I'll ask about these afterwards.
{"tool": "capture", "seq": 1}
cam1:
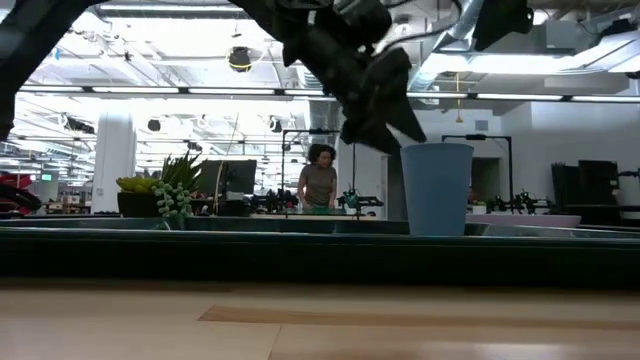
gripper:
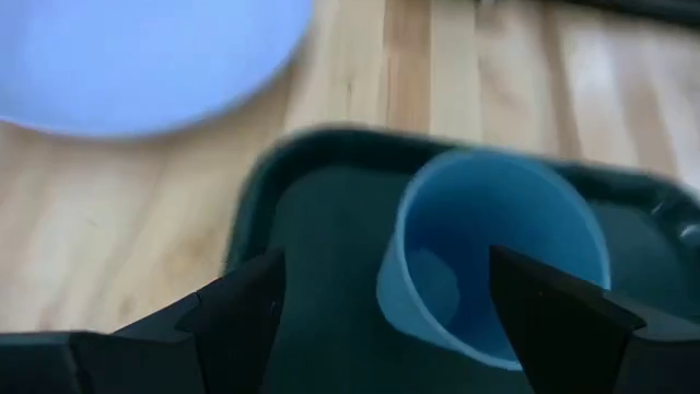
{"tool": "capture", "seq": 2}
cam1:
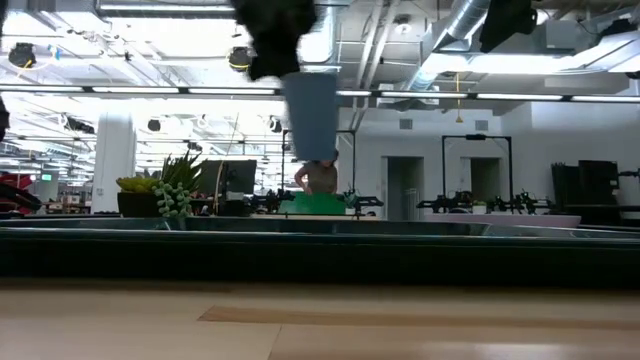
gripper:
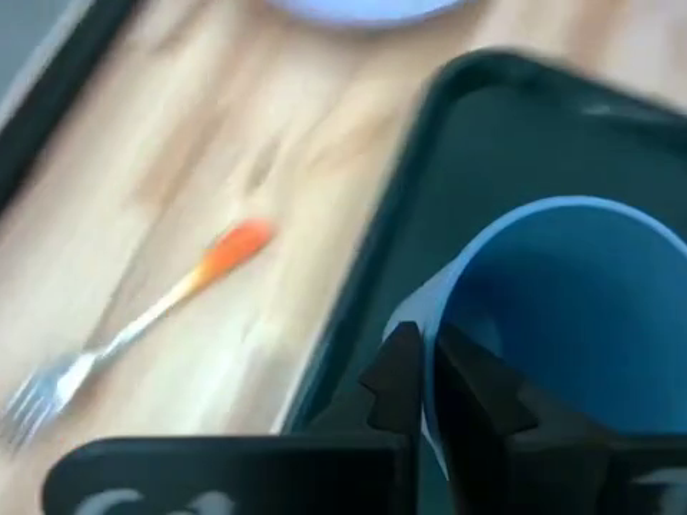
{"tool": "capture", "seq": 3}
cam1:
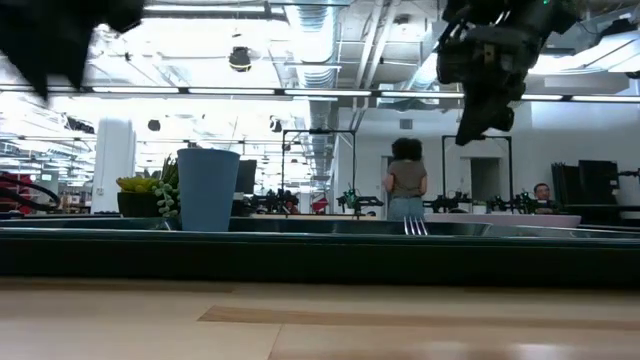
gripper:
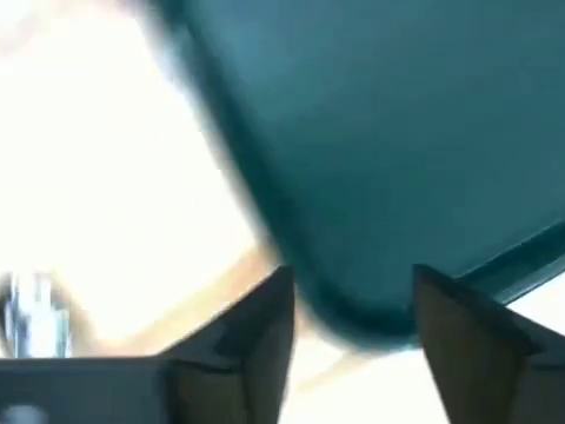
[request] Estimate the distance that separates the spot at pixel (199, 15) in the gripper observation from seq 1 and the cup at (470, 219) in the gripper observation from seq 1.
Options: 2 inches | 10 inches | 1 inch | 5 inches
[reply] 10 inches
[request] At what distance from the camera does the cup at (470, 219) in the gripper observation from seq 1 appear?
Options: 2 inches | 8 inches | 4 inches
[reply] 8 inches
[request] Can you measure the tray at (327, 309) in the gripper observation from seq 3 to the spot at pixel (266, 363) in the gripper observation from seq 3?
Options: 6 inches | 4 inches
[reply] 6 inches
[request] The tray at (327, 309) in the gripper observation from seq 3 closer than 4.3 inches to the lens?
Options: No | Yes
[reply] No
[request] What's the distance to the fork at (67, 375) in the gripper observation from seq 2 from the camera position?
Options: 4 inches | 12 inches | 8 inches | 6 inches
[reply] 12 inches
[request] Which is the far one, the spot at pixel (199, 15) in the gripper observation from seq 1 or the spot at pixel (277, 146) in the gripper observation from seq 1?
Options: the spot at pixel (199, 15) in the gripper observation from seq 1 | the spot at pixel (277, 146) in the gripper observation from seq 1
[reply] the spot at pixel (199, 15) in the gripper observation from seq 1
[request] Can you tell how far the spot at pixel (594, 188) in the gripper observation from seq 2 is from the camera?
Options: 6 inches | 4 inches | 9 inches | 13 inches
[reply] 13 inches
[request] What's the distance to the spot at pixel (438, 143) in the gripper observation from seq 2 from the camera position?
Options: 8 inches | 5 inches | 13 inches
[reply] 13 inches
